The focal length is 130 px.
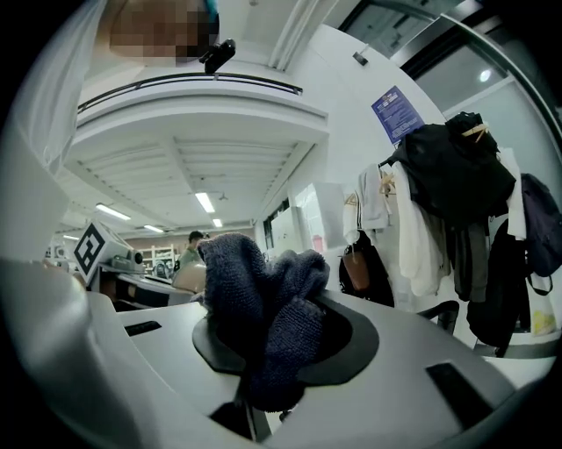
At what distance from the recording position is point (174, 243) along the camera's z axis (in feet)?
14.50

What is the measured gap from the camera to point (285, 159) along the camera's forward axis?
2215mm

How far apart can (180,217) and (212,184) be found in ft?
8.24

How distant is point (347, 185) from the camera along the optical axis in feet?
4.18

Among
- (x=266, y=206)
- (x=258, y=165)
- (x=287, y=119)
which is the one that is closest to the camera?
(x=287, y=119)

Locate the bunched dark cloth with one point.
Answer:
[255, 298]

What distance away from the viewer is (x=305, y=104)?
123.4 cm

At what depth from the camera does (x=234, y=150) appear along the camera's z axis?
1.78 metres

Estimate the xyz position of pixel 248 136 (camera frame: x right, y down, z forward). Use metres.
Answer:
(-0.444, -1.017, 1.353)

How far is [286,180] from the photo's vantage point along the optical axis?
2560 millimetres

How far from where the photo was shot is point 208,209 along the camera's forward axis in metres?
2.97

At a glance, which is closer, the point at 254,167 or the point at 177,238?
the point at 254,167

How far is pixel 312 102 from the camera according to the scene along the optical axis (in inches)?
51.27

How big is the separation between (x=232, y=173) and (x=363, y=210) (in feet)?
7.82

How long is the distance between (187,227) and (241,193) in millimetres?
3169

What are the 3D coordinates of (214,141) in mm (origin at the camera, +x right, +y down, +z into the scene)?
(-982, -1113, 1503)

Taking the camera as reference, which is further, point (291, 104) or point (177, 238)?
point (177, 238)

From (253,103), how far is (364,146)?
3.938ft
